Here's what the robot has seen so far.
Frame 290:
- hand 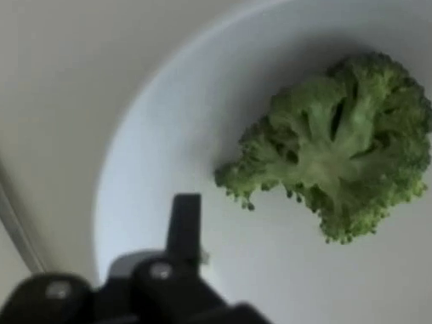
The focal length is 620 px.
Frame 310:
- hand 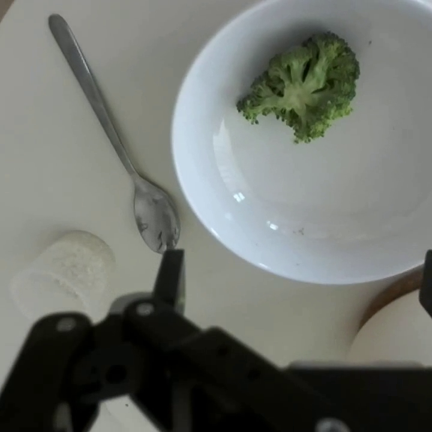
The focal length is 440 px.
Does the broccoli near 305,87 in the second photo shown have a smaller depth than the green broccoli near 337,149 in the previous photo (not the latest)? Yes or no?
No
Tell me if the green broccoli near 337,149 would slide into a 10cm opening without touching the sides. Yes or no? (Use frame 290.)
Yes
